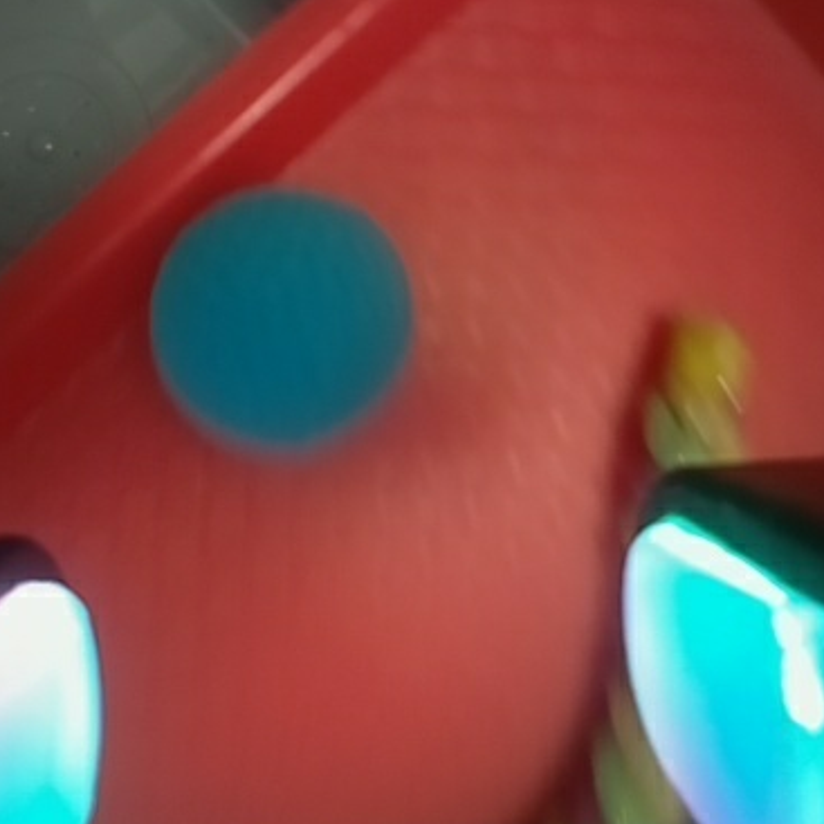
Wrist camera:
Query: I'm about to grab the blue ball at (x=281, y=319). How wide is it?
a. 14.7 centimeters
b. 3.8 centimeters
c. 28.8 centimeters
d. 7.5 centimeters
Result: b
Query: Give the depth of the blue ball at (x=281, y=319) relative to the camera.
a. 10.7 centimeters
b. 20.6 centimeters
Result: a
